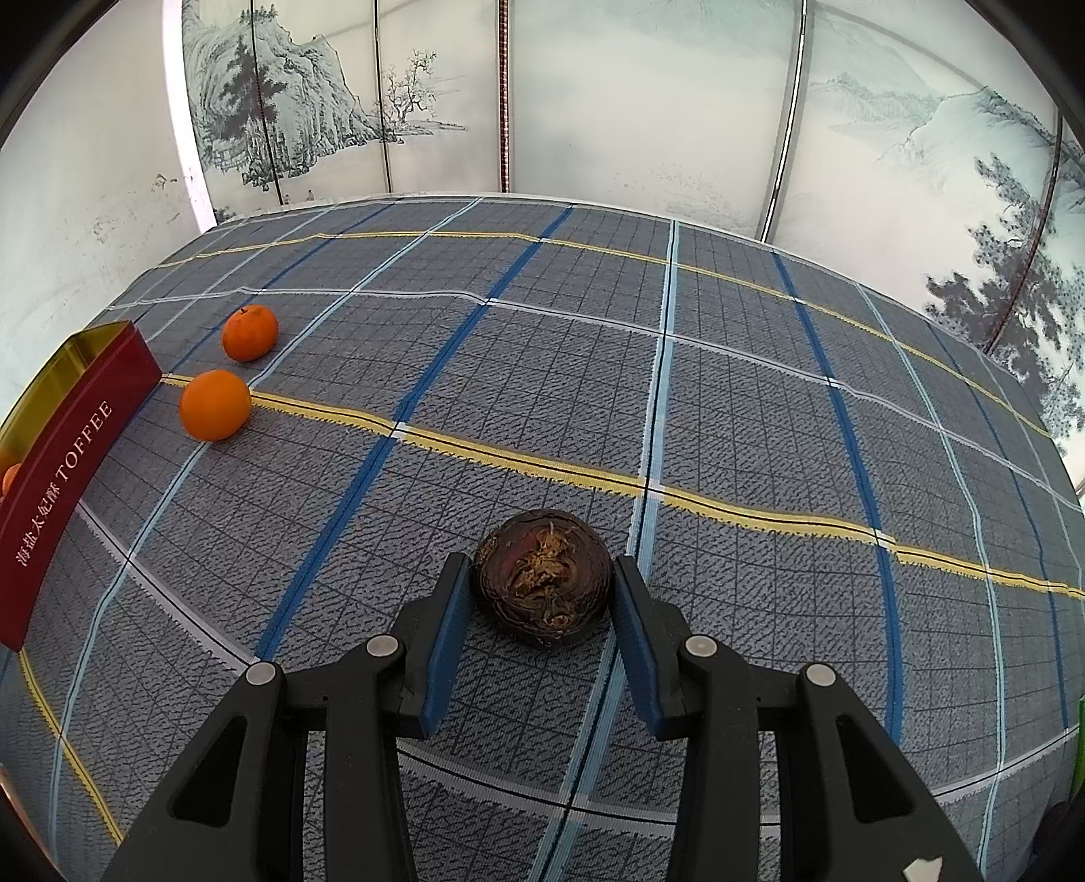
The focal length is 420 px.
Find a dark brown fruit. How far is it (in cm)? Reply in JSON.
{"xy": [544, 575], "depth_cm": 10.1}
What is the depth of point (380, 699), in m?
0.063
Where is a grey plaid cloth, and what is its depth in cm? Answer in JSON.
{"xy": [746, 407], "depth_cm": 17.8}
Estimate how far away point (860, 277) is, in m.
0.512
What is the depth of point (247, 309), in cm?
18.9
